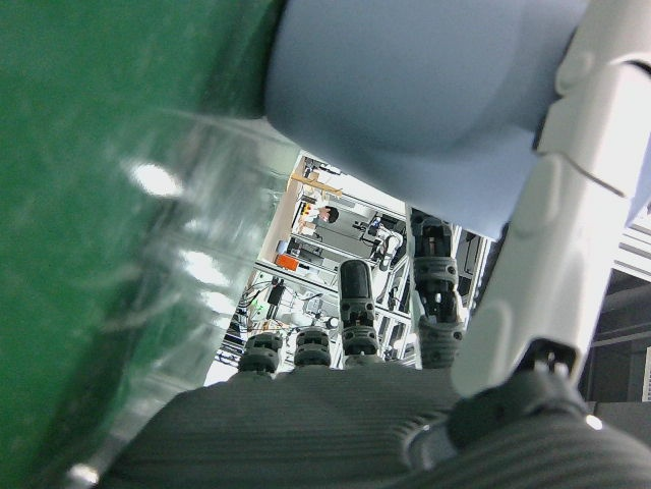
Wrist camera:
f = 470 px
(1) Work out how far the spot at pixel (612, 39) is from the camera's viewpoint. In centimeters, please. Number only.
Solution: 8.2
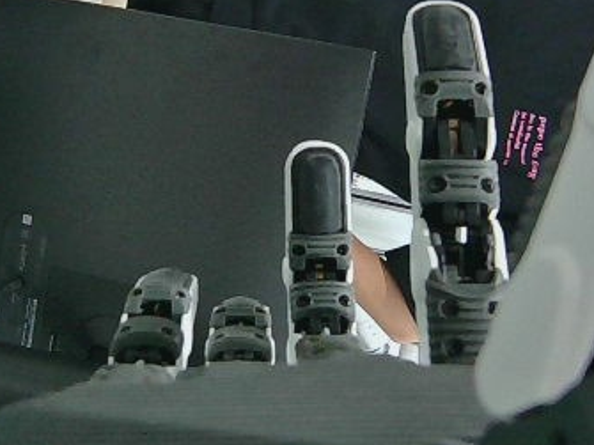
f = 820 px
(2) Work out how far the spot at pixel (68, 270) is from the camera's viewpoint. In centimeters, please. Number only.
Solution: 64.5
